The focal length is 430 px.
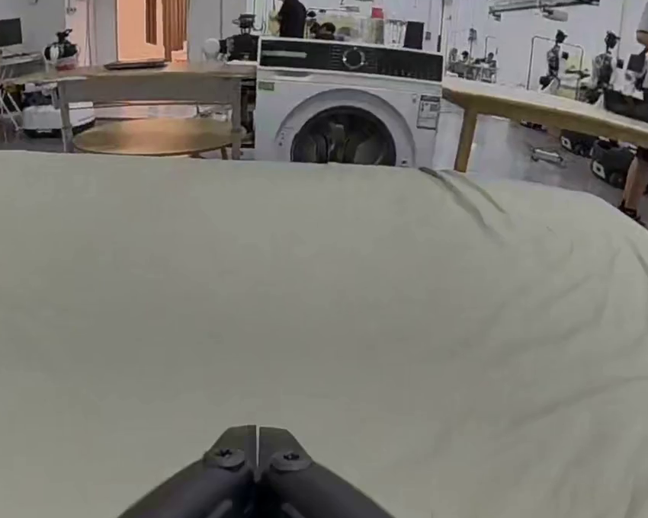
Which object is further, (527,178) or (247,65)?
(527,178)

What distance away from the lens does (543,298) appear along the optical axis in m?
0.50

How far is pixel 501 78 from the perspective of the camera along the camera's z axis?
6677 mm

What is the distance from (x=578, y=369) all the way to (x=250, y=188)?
0.59 meters

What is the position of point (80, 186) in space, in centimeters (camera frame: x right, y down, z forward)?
(-44.7, -13.4, 70.5)

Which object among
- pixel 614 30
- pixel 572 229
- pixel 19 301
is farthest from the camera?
pixel 614 30

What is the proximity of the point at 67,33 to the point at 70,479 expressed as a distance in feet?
13.52

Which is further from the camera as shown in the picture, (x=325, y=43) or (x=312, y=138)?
(x=312, y=138)

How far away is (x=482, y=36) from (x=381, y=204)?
761.9cm

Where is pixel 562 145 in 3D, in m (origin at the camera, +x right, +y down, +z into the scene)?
(2.944, -1.316, 4.708)

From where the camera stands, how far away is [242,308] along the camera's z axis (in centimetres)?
43.1

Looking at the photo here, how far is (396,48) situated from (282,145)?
0.47 metres

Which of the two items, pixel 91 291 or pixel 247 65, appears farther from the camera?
pixel 247 65

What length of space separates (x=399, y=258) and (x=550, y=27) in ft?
25.58

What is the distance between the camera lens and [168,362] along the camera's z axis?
34.6 cm

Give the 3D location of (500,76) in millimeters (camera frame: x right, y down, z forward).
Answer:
(3108, -3042, 6678)

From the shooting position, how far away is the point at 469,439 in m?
0.31

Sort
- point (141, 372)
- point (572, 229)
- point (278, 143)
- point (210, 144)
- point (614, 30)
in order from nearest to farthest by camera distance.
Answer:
point (141, 372) → point (572, 229) → point (278, 143) → point (210, 144) → point (614, 30)

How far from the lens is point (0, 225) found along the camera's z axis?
52.6 cm

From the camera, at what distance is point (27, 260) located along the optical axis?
0.45 metres

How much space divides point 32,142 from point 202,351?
12.589 ft

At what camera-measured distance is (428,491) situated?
265 millimetres

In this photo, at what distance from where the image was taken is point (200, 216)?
0.63 metres
